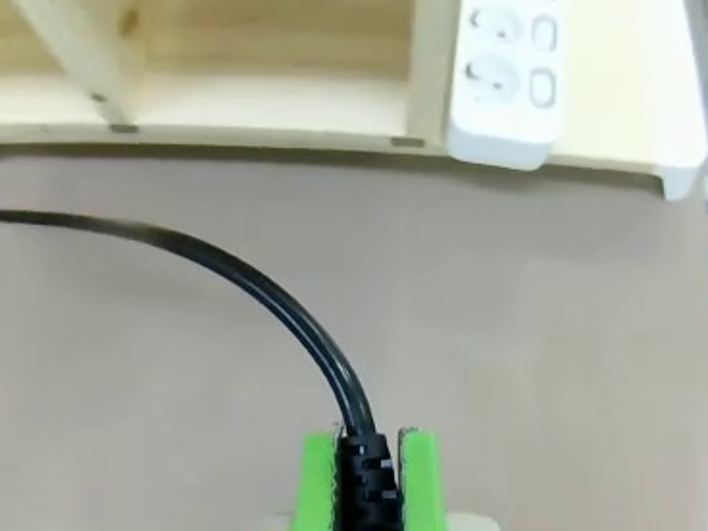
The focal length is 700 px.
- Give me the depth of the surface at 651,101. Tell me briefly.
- Maybe 45.5 centimetres.
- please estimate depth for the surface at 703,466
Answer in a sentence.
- I'd estimate 43.2 centimetres.
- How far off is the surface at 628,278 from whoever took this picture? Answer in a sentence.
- It's 47.1 centimetres away.
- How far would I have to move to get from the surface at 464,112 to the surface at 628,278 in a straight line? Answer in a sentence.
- It's about 17.5 centimetres.
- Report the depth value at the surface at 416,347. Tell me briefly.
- 46.4 centimetres from the camera.
